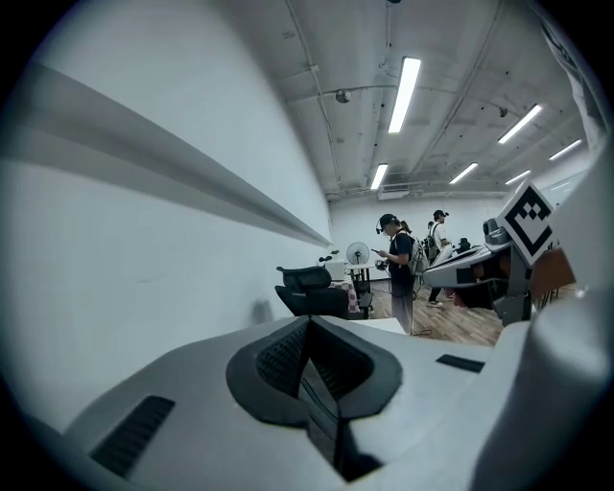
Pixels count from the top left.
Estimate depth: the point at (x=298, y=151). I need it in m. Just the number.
1.85
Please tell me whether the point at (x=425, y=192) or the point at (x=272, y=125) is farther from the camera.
point at (x=425, y=192)
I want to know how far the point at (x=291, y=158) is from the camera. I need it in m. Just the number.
1.45
